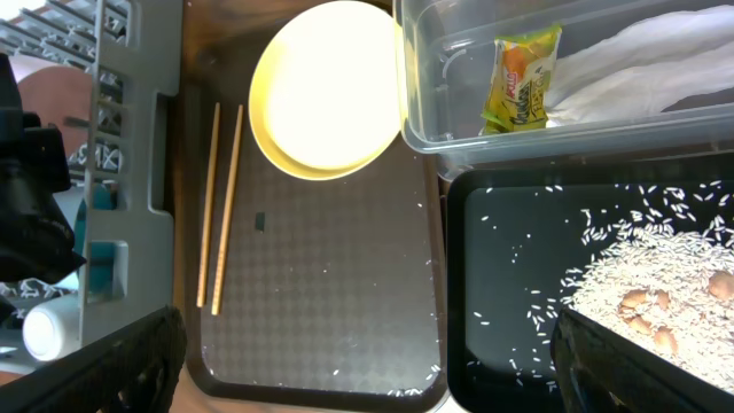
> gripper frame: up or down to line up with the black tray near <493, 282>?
down
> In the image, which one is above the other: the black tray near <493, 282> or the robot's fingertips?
the black tray near <493, 282>
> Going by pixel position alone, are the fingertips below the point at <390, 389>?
no
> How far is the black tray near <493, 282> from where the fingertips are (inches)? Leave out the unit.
9.8
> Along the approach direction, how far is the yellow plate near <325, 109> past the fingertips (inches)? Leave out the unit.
12.8
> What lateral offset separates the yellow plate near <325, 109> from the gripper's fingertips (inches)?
left by 1.7
